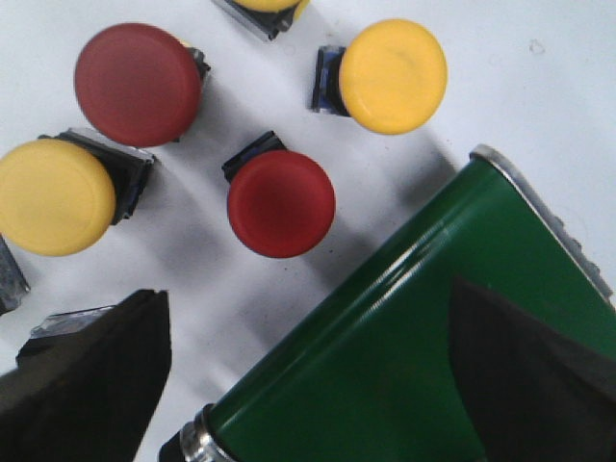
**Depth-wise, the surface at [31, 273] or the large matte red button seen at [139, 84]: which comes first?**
large matte red button seen at [139, 84]

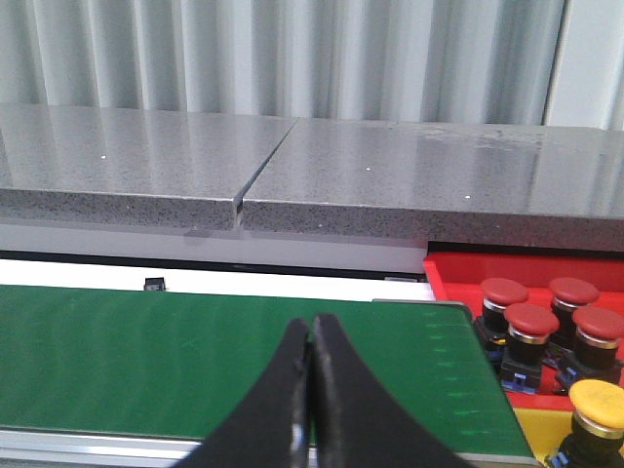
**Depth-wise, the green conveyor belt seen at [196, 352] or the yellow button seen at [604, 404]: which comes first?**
yellow button

